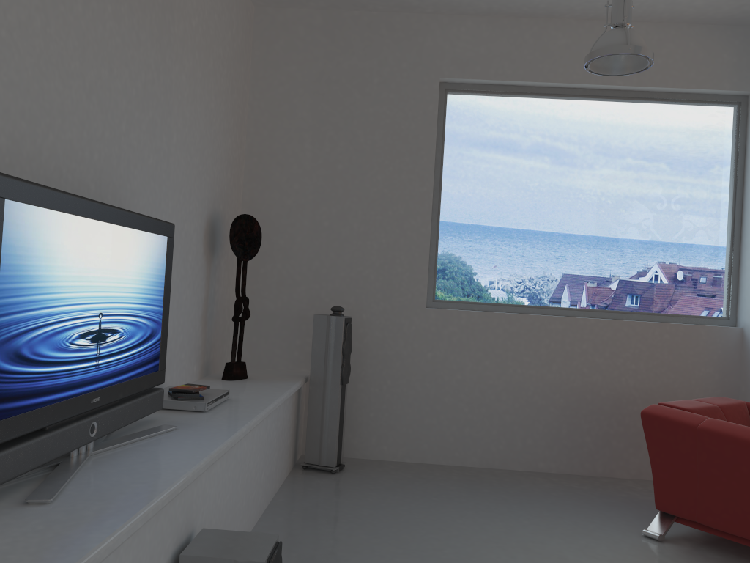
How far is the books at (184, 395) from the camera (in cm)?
337.0
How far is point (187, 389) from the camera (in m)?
3.41
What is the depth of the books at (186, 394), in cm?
336.9
